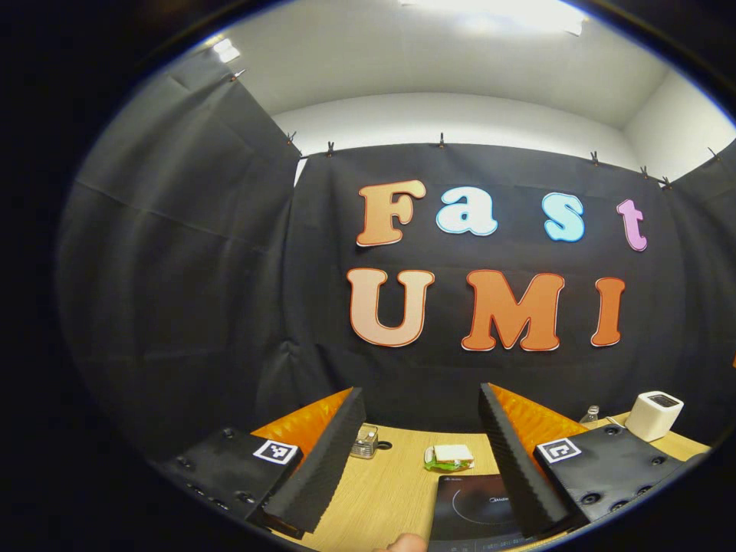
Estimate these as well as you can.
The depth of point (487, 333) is 73 cm.
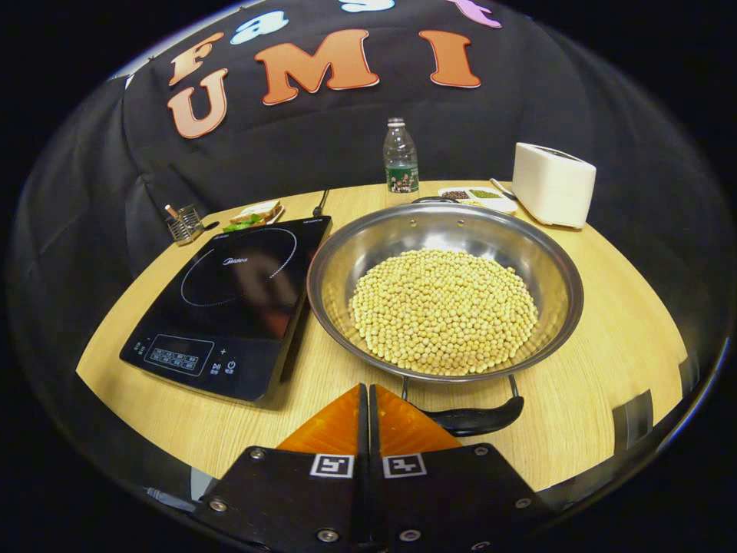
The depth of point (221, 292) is 27 cm.
